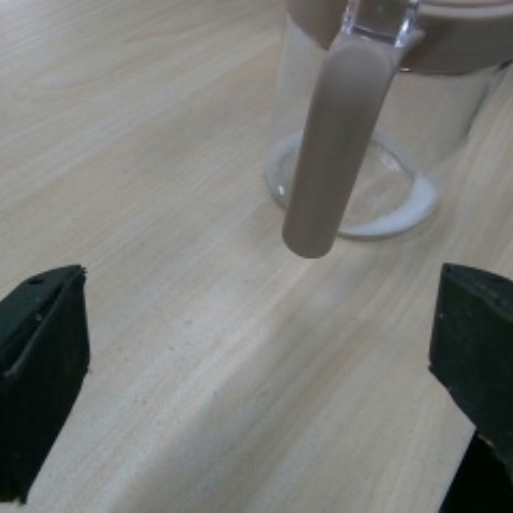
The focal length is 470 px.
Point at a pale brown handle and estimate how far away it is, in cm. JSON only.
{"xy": [362, 58], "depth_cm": 11.4}
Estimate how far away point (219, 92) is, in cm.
26.0
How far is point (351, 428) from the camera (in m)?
0.146
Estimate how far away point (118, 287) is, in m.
0.175
